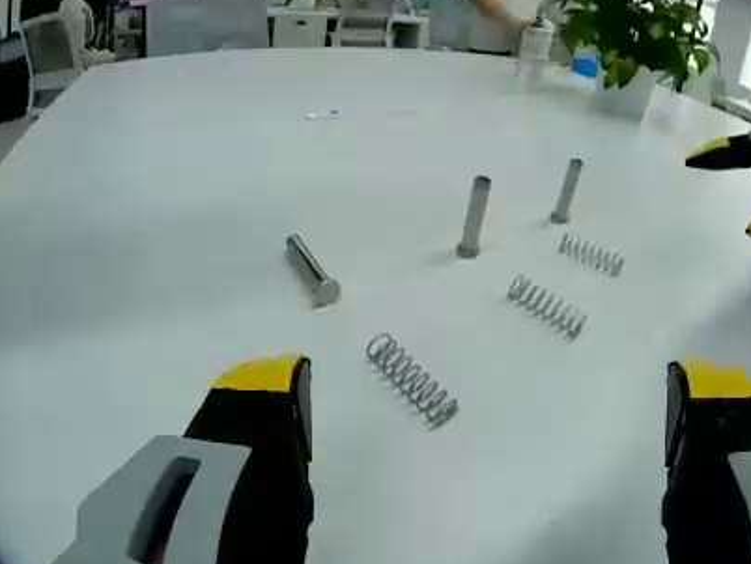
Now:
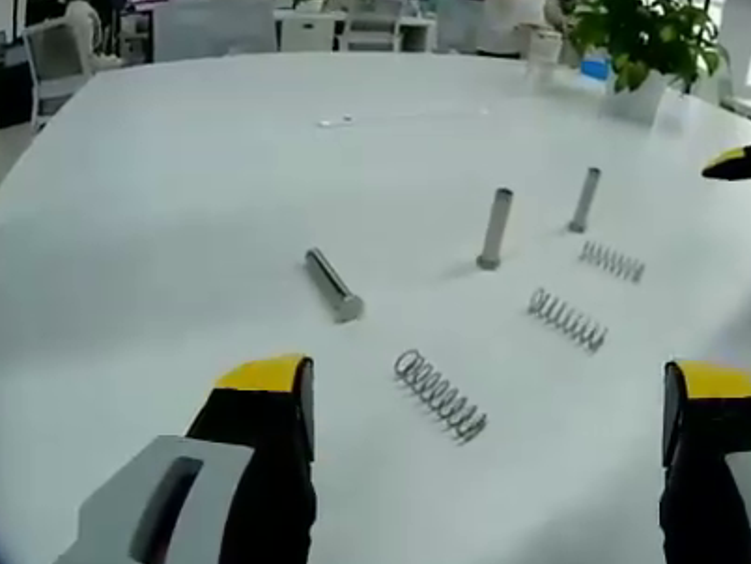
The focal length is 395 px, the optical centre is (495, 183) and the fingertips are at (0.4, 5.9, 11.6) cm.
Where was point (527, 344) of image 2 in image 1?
[506, 331]
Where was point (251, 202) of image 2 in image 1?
[237, 193]
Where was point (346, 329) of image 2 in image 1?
[323, 314]
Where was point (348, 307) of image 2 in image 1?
[325, 291]
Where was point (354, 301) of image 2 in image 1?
[330, 285]
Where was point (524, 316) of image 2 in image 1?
[502, 303]
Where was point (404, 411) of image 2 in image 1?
[376, 395]
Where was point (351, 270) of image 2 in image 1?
[329, 257]
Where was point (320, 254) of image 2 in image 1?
[299, 240]
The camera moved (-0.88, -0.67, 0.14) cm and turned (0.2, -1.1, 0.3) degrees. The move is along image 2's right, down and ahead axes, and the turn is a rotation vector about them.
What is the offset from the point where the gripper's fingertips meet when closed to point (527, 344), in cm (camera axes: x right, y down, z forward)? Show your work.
Same point in image 1: (506, 331)
Lens distortion: too large to triangulate
Depth by eye ≈ 21.2 cm
Right of the camera ≈ 1.9 cm
Down from the camera ≈ 9.2 cm
Offset = (right, down, depth) - fingertips = (1.9, 9.2, 21.2) - (0.4, 5.9, 11.6) = (1.5, 3.3, 9.6) cm
Between the fingers? no
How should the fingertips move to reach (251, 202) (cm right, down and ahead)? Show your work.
Same point in image 1: (237, 193)
Lens distortion: too large to triangulate
Depth by eye ≈ 28.1 cm
Right of the camera ≈ -20.1 cm
Down from the camera ≈ 1.6 cm
Offset = (right, down, depth) - fingertips = (-20.1, 1.6, 28.1) - (0.4, 5.9, 11.6) = (-20.5, -4.3, 16.5) cm
Between the fingers? no
